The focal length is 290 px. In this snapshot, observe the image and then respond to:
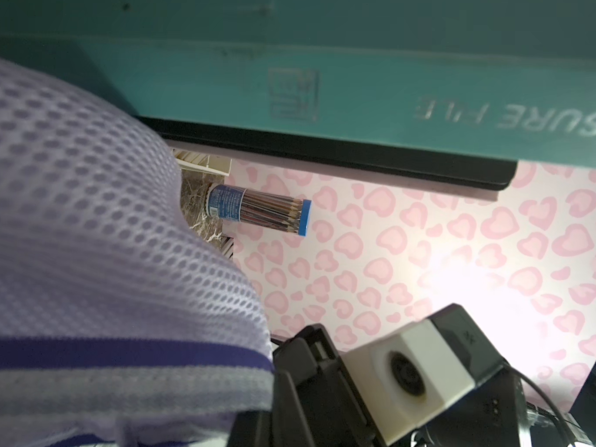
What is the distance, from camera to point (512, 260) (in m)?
0.73

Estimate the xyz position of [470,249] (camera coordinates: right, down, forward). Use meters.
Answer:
(0.402, 0.057, 0.736)

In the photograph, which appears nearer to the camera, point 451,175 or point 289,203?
point 451,175

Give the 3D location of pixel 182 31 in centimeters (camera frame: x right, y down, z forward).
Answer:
(-3.0, -4.6, 7.1)

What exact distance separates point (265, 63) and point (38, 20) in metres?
0.07

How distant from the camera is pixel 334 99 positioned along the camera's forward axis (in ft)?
0.24

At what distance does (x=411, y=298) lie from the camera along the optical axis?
79.7cm

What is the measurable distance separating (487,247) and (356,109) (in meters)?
0.79

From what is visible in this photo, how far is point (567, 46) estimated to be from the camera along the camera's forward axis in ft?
0.19

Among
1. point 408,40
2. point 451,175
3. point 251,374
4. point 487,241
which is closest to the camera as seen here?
point 408,40

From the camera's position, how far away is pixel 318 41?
6.6 centimetres

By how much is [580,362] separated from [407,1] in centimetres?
104.7

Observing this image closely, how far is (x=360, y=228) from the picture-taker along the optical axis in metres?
0.76

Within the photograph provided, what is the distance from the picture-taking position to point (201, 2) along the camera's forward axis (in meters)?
0.07

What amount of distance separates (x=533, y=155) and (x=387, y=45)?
1.61 inches

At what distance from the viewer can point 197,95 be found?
0.08 metres

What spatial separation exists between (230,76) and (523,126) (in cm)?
6.8

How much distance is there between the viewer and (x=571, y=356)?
787 millimetres

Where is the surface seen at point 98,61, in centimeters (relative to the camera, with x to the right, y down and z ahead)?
(-5.8, -4.4, 7.9)

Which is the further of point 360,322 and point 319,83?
point 360,322

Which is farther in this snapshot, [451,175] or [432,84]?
[451,175]

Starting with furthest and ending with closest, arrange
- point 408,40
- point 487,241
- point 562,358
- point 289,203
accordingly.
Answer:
point 562,358
point 487,241
point 289,203
point 408,40

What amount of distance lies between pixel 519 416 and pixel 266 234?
663 mm
